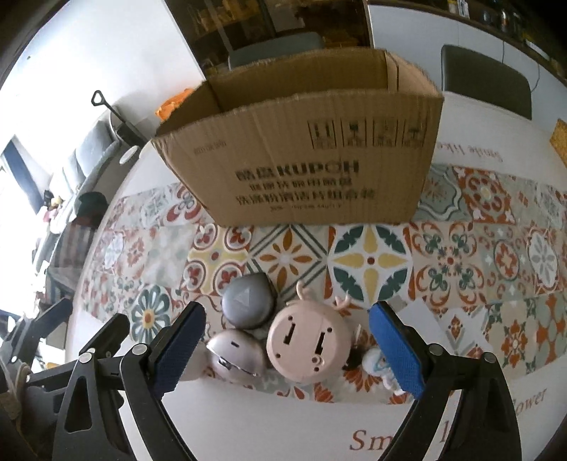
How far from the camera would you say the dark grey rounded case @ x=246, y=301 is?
19.1 cm
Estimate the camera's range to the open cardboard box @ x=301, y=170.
16.4 cm
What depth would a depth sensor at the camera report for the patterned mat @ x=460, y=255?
17.9 cm
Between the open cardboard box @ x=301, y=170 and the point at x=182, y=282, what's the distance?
20.1 cm
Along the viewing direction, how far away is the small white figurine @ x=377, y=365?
14.0 cm
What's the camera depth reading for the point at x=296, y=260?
22.9 cm
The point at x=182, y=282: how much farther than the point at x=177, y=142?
10.9 cm
